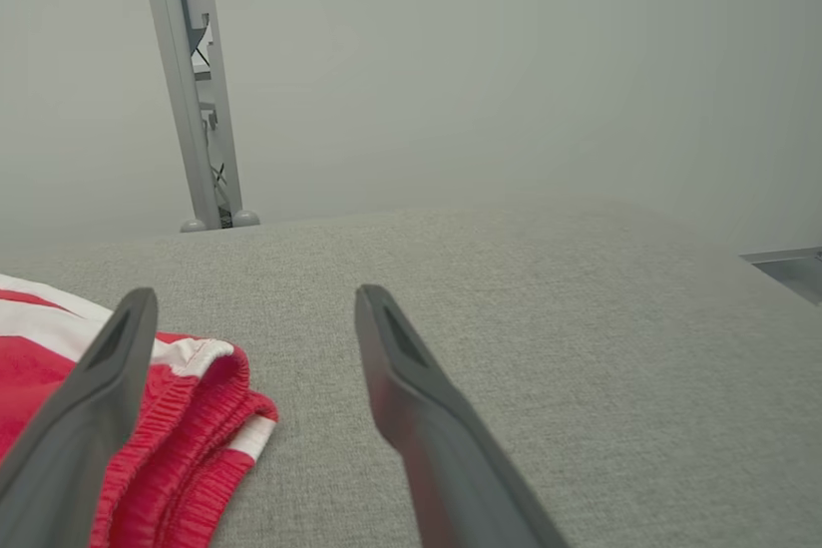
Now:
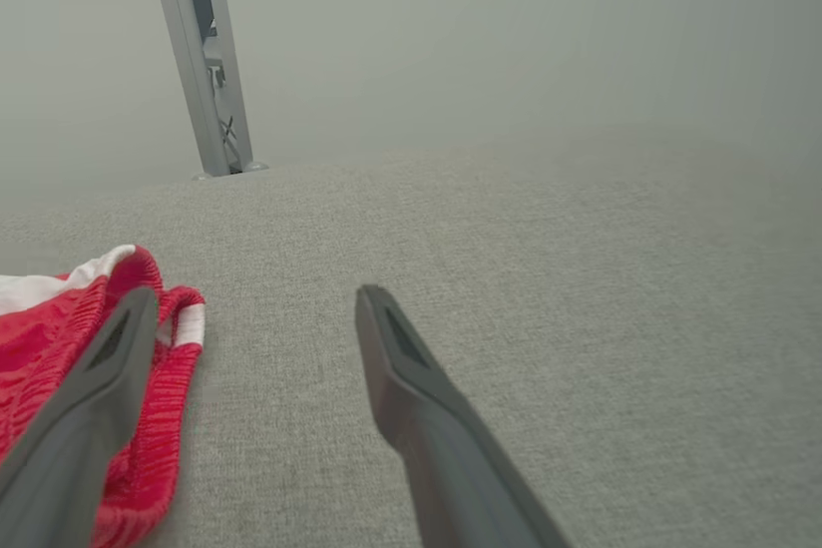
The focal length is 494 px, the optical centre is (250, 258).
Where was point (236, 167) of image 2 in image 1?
[226, 210]
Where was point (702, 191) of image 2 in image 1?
[642, 267]
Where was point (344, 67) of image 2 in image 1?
[330, 127]
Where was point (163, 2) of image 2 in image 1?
[164, 62]
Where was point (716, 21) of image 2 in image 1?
[673, 98]
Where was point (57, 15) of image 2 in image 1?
[64, 69]
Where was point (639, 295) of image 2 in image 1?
[577, 365]
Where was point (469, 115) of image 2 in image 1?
[446, 175]
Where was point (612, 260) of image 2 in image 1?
[556, 330]
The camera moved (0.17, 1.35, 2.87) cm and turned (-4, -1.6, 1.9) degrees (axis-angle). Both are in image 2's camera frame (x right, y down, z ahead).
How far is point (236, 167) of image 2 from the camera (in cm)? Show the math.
In image 1: (226, 210)
Lens distortion: small
With the camera's turn undone = (226, 210) rotated by (4, 1.6, -1.9) degrees = (237, 176)
Disparity in y = 176 - 167 = 9 px, too small to triangulate
Estimated depth ≈ 69.6 cm
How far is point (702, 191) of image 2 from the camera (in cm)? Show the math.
In image 1: (642, 267)
Lens distortion: too large to triangulate
Estimated depth ≈ 26.3 cm
